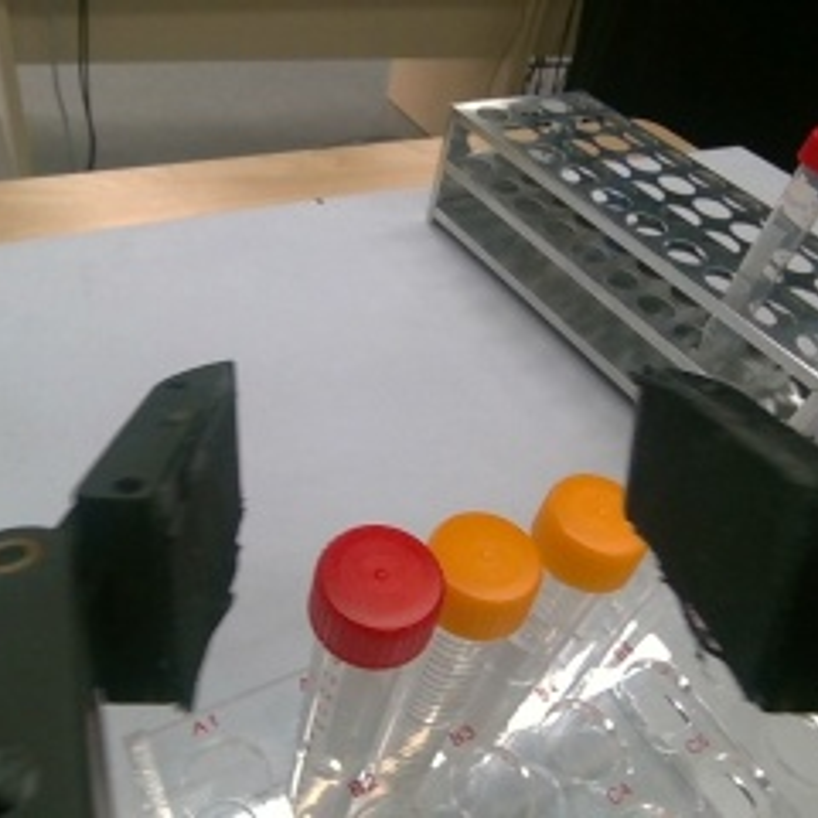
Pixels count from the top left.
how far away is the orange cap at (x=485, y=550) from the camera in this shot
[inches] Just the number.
5.1
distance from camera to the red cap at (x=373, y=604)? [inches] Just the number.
4.4
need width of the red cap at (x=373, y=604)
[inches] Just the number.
0.8
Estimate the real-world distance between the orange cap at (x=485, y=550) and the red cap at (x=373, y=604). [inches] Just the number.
1.1
